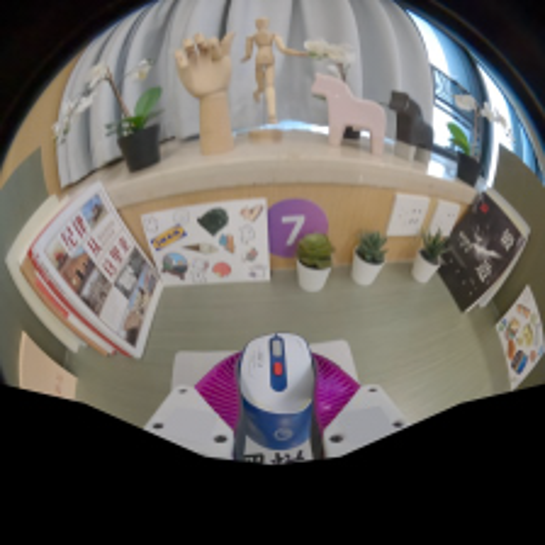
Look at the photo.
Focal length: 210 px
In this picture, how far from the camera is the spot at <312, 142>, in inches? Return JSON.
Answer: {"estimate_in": 13.6}
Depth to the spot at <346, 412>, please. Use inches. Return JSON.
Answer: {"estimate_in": 3.0}
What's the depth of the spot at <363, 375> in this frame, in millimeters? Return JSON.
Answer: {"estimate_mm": 253}
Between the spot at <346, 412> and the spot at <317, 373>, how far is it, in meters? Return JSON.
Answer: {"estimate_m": 0.041}
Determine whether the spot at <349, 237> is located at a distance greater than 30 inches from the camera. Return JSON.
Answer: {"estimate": false}
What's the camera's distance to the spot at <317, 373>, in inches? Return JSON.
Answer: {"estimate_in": 4.6}
